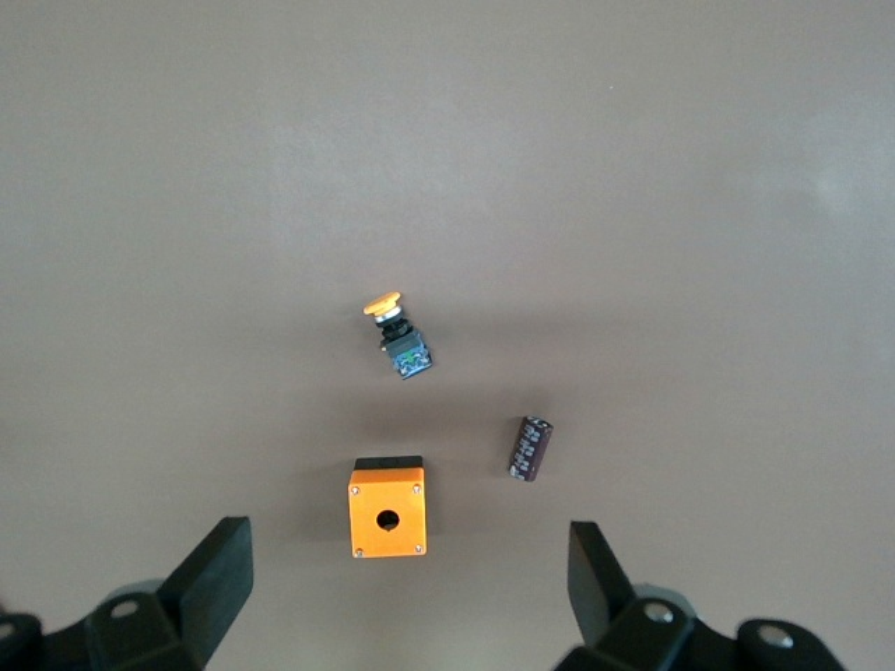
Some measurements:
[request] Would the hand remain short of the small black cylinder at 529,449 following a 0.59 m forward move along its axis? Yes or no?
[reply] no
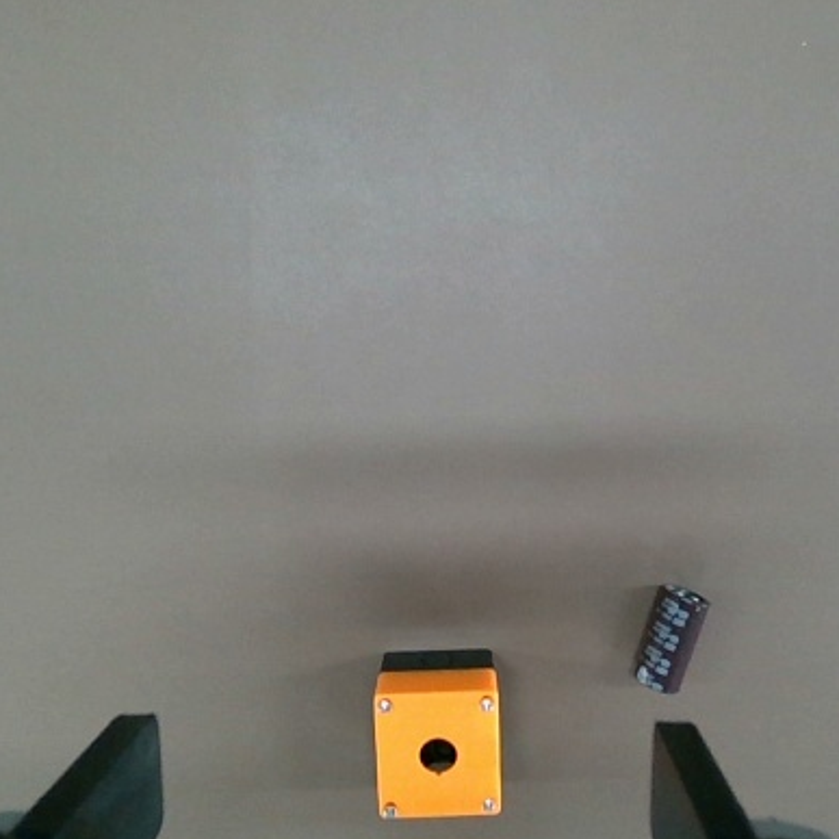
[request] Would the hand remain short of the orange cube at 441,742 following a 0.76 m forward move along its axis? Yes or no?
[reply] no
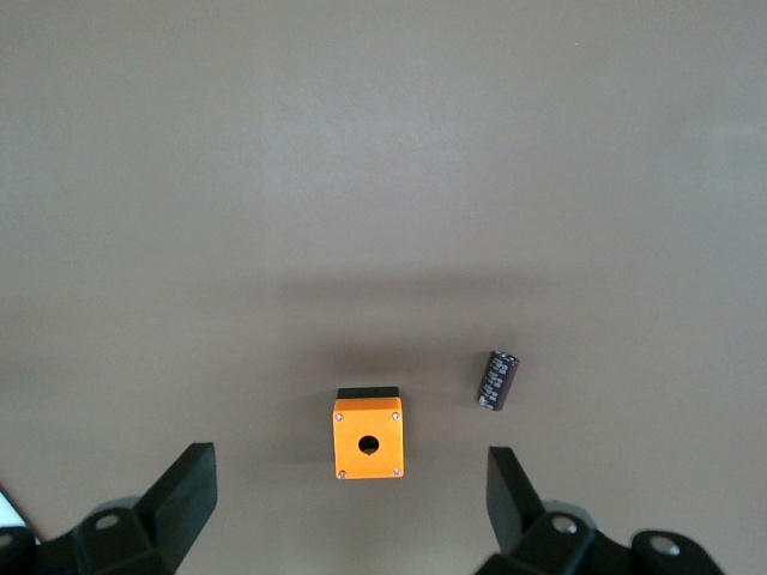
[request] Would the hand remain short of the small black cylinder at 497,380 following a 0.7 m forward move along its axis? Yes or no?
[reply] no
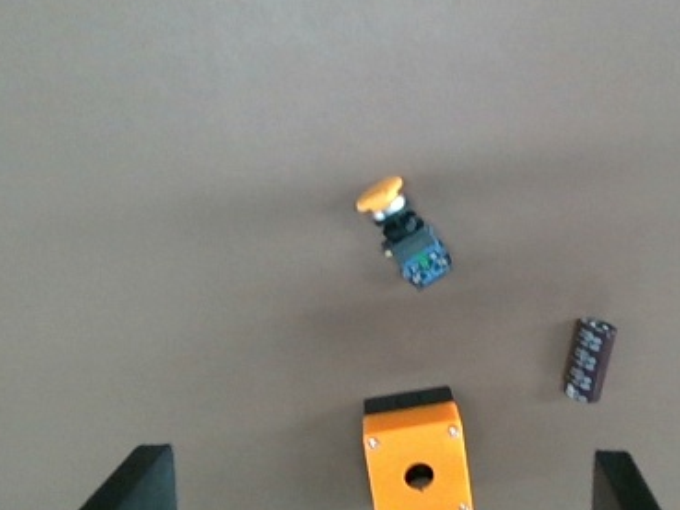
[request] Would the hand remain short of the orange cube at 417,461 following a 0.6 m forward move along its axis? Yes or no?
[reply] no
